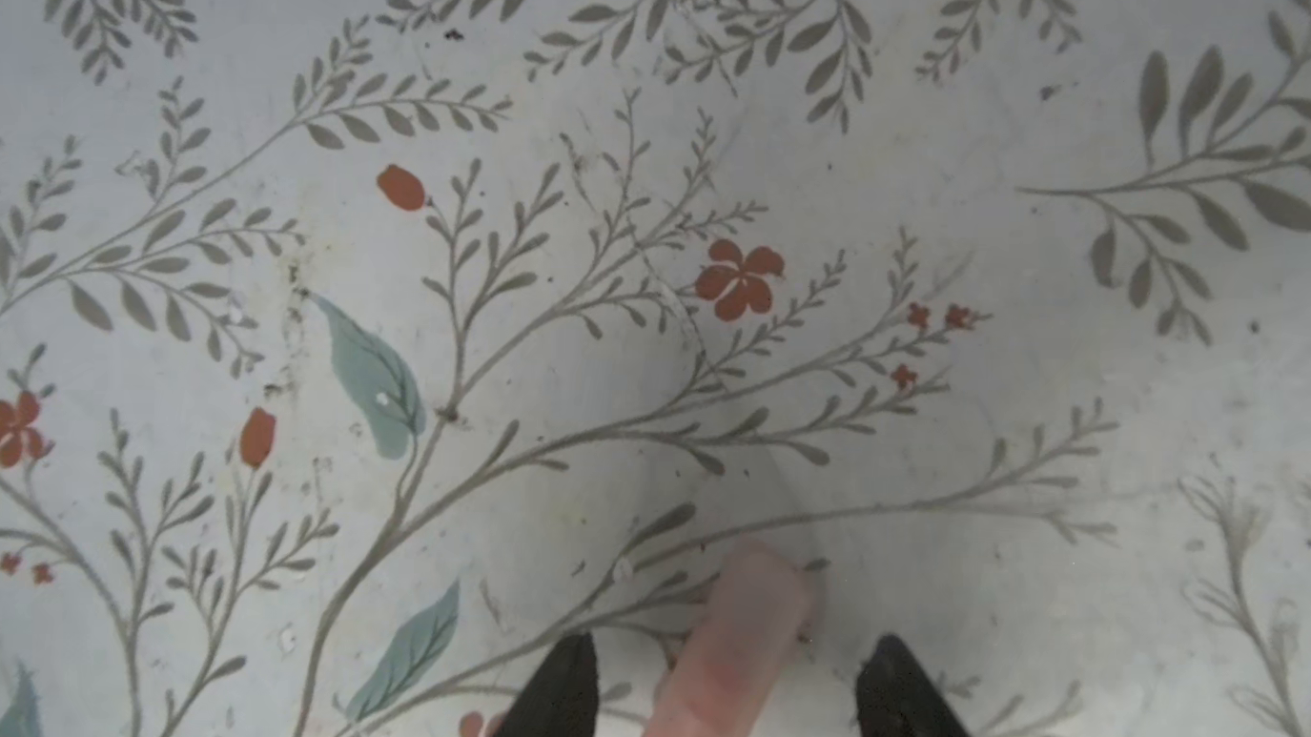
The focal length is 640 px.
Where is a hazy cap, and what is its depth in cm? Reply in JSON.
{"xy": [726, 680], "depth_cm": 11.1}
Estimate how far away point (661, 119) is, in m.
0.12
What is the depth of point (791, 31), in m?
0.12
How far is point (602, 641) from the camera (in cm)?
11.3
